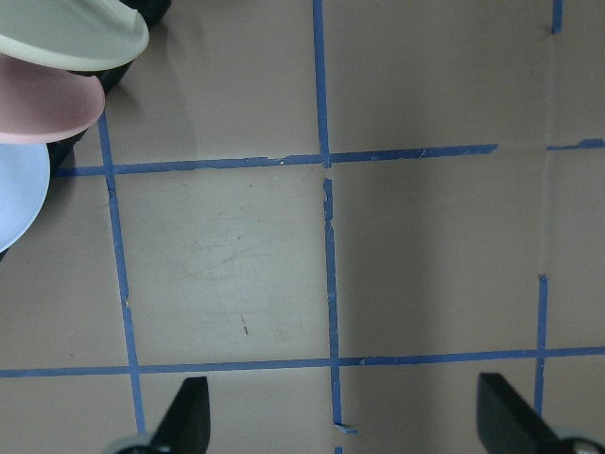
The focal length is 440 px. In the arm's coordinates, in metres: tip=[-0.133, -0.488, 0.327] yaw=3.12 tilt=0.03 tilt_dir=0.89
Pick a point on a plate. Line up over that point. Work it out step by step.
Plate: at (24, 163)
Where the gripper would land: (323, 239)
Gap right in the picture ≈ -0.315 m
Gap up in the picture ≈ 0.091 m
Picture right, in the arm's axes = (cos(yaw), sin(yaw)) = (cos(3.12), sin(3.12)) = (-1.000, 0.022)
Picture up, in the arm's axes = (-sin(yaw), cos(yaw)) = (-0.022, -1.000)
Move = gap right × picture right + gap up × picture up = -0.315 × (-1.000, 0.022) + 0.091 × (-0.022, -1.000) = (0.313, -0.098) m
New position = tip + move = (-0.133, -0.488) + (0.313, -0.098) = (0.180, -0.586) m
Length of the move = √(0.313² + (-0.098)²) = 0.328 m
Lined up to begin with (within 0.02 m)? 0.328 ≥ 0.02, so no
